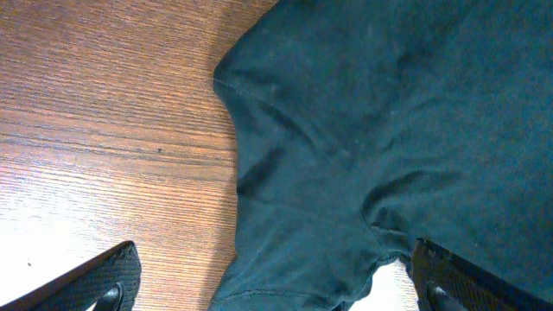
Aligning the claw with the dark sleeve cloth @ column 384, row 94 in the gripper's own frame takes 72 mm right and 27 mm up.
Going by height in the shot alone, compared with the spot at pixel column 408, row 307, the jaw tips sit higher.
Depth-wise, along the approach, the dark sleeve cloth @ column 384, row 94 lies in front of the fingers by 114 mm.
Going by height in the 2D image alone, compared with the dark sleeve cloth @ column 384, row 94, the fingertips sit lower.
